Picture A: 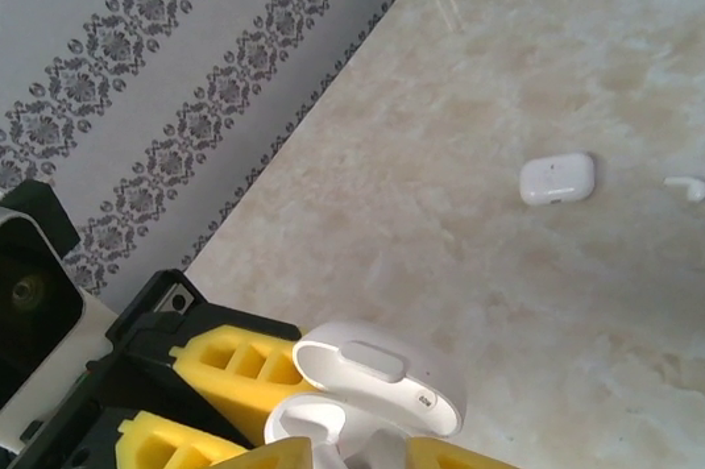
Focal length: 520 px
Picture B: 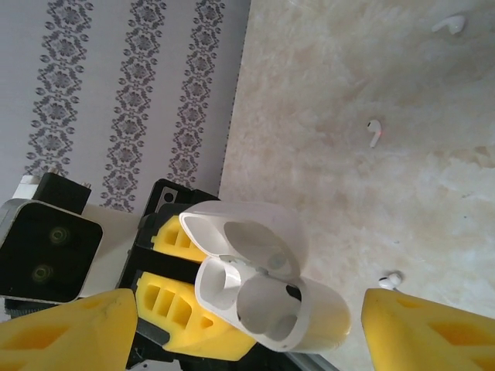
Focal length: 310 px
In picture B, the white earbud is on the right.
